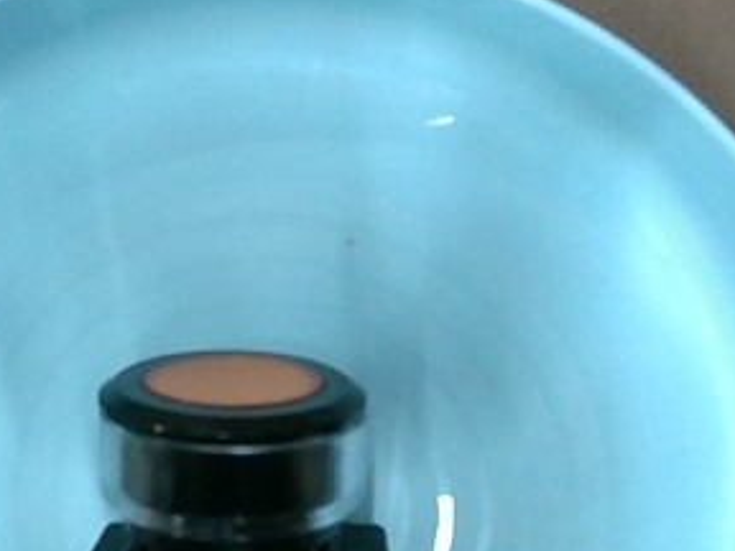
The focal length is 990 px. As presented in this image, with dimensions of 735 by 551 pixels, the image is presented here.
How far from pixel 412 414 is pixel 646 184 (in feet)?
0.17

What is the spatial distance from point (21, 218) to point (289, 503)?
6.4cm

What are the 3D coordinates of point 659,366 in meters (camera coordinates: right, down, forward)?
(0.046, 0.014, 0.159)

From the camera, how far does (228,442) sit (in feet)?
0.40

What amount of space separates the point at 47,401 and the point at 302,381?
47 mm

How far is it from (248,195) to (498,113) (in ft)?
0.13

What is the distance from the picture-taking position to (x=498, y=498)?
0.16 m

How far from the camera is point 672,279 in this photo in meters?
0.15

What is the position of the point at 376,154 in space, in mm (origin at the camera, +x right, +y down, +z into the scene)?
(1, -19, 151)

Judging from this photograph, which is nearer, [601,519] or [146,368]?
[146,368]

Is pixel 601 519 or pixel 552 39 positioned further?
pixel 601 519

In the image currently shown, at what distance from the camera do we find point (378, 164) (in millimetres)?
151

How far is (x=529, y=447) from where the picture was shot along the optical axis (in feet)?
0.53

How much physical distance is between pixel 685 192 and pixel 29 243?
10.0 centimetres

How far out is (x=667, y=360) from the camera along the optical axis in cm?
15.8

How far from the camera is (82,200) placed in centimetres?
15.1

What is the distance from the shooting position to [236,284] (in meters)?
0.15

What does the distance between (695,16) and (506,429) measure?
0.233 ft

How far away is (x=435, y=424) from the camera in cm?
16.1

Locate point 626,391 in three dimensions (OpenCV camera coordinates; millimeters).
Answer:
(41, 18, 160)

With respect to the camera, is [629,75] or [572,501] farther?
[572,501]
